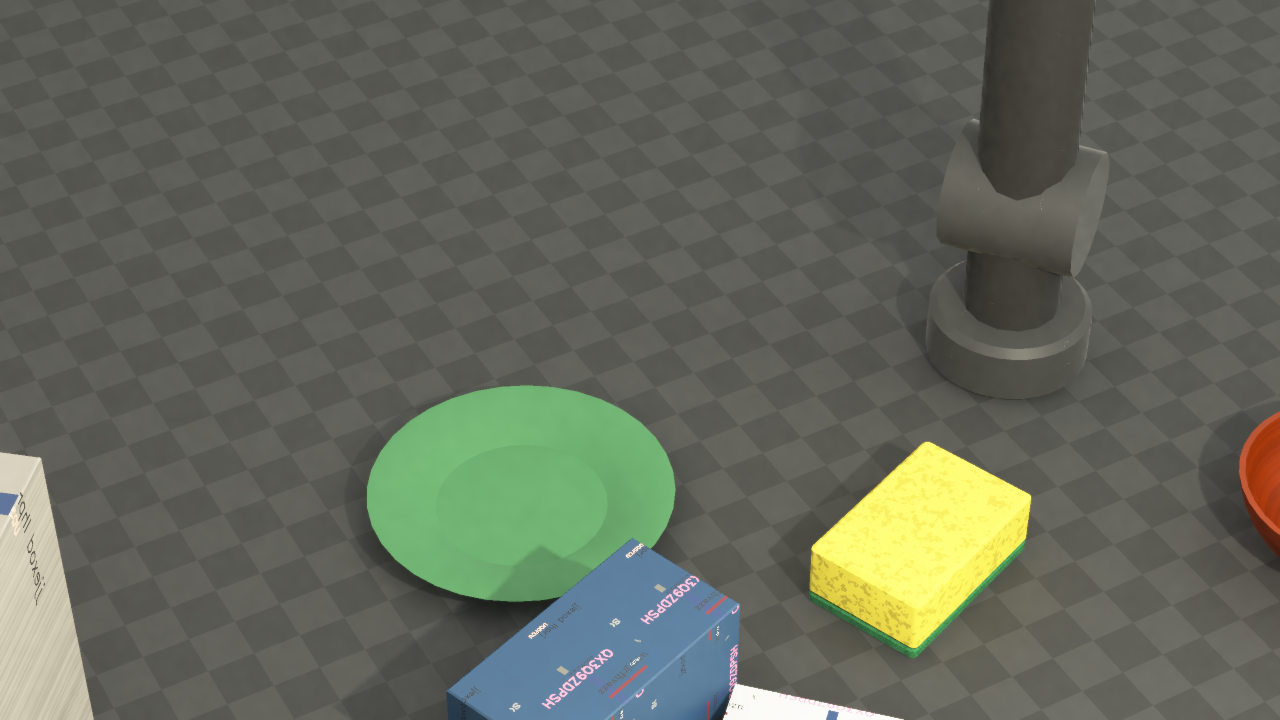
Estimate depth: point x=1228, y=493.
1: 1.4 m 2: 3.0 m
1
What's the camera's distance to the sponge located at x=919, y=548?
1: 1.3 m 2: 0.3 m 3: 0.8 m 4: 0.4 m
1
At what distance from the camera does the plate located at x=518, y=491 appear?
1: 1.4 m 2: 2.5 m
1
What's the 3D distance the plate located at x=518, y=491 to the sponge located at x=919, y=548?
1: 0.4 m 2: 0.2 m
2
Point x=1279, y=322: less than 3 m from camera?
1: Yes 2: No
1
Depth of point x=1086, y=139 from the viewer?
1: 0.9 m 2: 1.6 m
2
